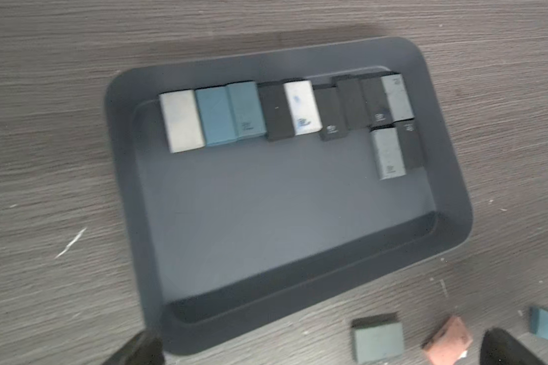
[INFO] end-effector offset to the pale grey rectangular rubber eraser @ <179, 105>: 10.8 cm left, 0.8 cm up, 19.3 cm forward
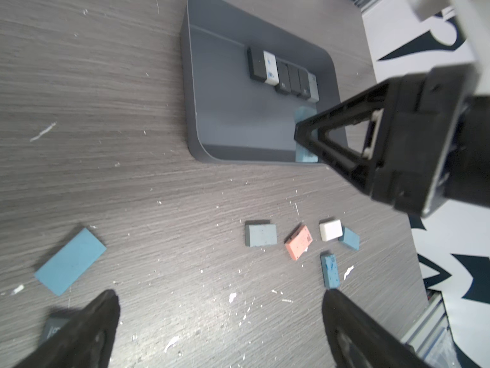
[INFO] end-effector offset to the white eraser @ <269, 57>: 8.2 cm right, 10.0 cm up, 31.5 cm forward
